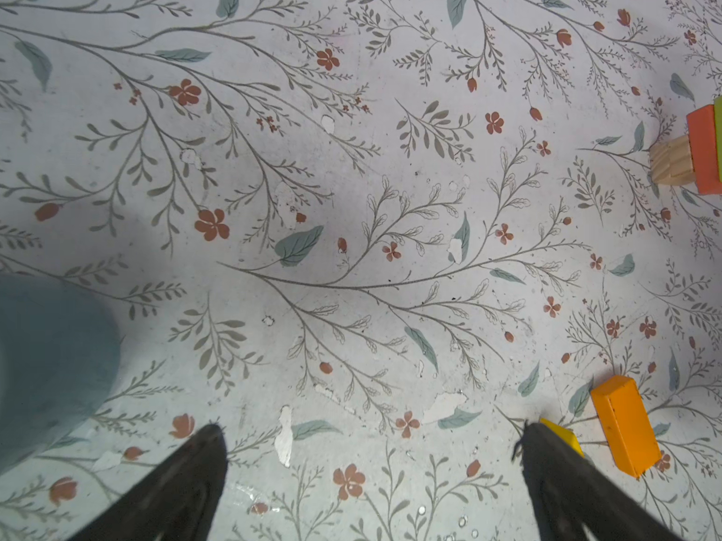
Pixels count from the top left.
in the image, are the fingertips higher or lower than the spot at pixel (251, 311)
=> lower
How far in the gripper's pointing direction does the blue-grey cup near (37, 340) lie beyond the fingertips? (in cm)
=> 3.1 centimeters
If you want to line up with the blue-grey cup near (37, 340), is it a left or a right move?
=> left
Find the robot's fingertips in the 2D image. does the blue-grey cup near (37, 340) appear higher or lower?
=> higher
